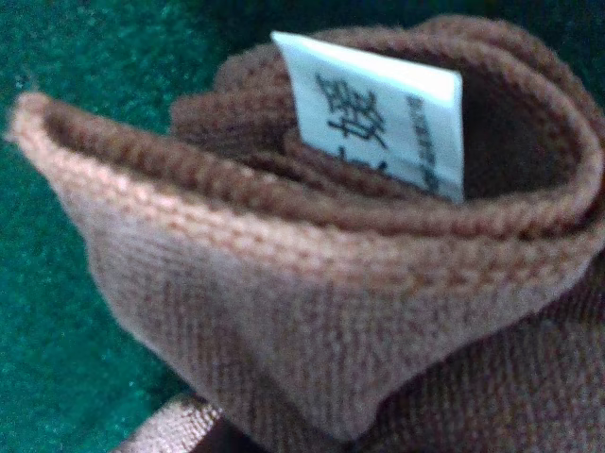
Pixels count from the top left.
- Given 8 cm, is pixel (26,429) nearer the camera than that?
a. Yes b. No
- b
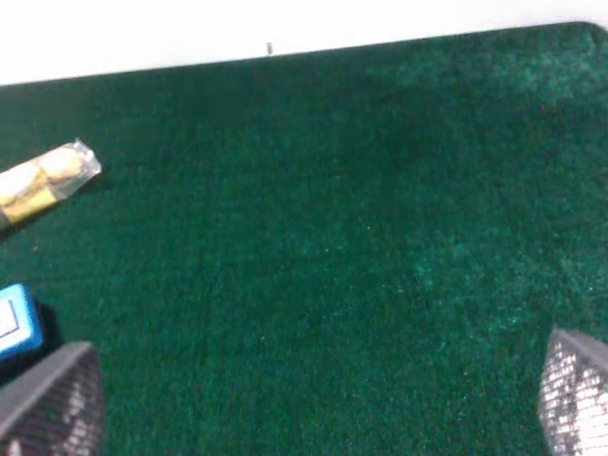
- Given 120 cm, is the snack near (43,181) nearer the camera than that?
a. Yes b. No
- a
